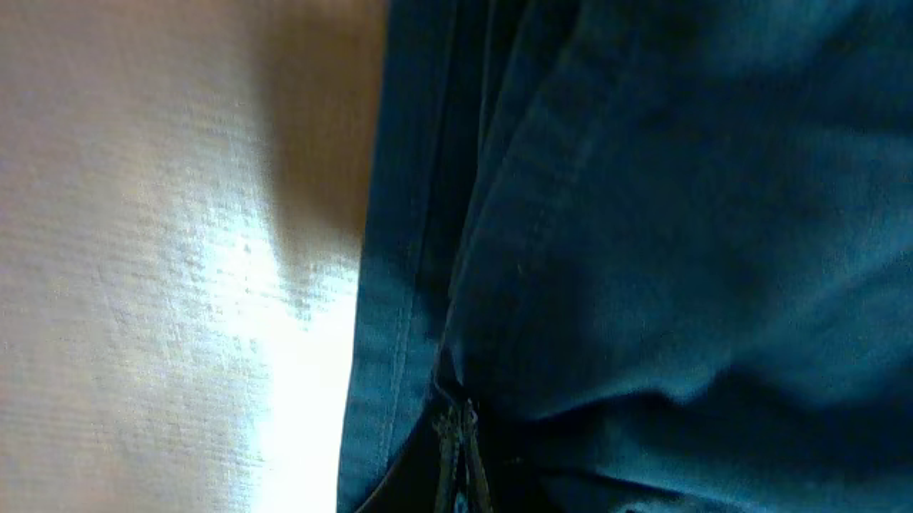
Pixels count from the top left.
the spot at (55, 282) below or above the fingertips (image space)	above
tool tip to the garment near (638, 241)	6 cm
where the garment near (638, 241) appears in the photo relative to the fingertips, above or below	above
